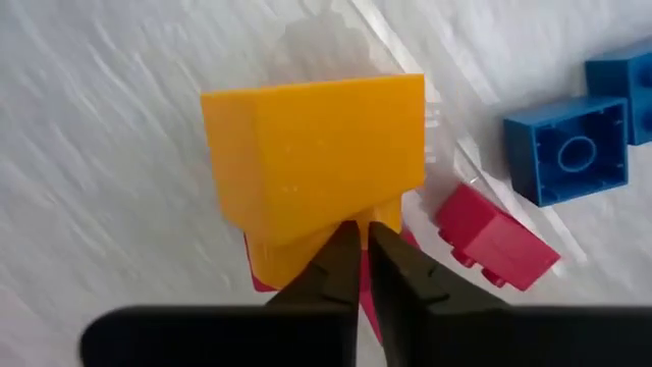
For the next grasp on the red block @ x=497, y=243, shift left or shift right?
right
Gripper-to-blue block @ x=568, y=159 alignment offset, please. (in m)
0.079 to the right; 0.021 up
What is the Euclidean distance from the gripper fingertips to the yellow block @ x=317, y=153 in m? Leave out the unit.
0.036
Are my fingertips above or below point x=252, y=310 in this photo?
above
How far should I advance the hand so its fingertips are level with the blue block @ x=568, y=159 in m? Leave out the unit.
0.021
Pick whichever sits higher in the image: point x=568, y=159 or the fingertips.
point x=568, y=159
